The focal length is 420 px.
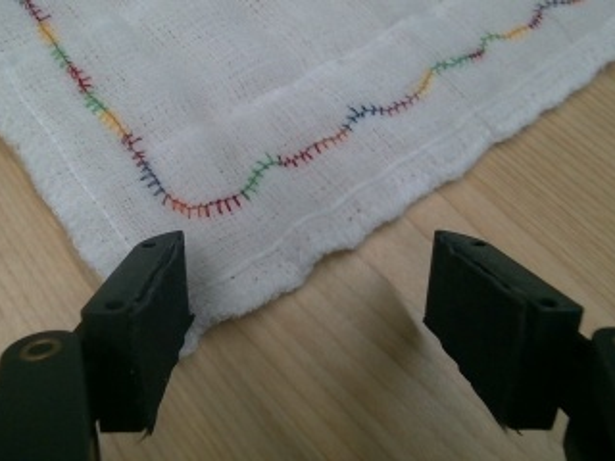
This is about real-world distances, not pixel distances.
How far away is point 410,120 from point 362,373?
0.266 ft

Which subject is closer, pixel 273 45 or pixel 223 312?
pixel 223 312

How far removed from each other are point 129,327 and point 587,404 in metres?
0.07

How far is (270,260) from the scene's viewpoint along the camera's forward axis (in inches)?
4.50

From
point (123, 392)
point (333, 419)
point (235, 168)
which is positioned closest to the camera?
point (123, 392)

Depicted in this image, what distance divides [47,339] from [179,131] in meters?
0.08

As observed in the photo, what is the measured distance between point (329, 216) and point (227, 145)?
37 mm

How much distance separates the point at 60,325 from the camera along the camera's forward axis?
9.9 cm

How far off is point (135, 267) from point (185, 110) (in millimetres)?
69

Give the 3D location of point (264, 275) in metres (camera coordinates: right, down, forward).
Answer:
(-0.012, 0.012, 0.112)

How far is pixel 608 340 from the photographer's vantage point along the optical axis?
0.07m

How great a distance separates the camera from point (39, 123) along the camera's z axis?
0.12 m

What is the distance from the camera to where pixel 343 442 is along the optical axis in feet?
0.33

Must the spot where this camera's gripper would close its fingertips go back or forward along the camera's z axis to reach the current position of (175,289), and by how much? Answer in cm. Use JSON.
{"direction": "back", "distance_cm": 3.3}

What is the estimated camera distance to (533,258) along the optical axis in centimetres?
12.7

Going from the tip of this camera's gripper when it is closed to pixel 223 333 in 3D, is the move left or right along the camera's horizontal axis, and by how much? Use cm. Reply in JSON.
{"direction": "left", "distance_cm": 2.1}

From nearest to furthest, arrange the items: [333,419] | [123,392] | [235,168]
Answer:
[123,392] < [333,419] < [235,168]

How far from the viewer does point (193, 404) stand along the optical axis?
3.86 inches

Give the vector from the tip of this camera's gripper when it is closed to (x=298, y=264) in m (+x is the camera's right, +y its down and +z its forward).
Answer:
(-0.002, 0.003, 0.002)

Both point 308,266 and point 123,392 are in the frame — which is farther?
point 308,266

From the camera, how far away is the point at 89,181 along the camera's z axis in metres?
0.11

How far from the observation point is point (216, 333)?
105 millimetres

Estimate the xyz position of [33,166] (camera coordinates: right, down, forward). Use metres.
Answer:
(-0.078, -0.018, 0.113)

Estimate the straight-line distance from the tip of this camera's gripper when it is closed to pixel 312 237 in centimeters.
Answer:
0.8

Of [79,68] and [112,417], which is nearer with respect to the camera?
[112,417]

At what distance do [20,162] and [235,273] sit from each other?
0.230 ft

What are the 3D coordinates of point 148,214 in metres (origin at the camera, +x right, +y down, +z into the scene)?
(-0.044, -0.005, 0.113)
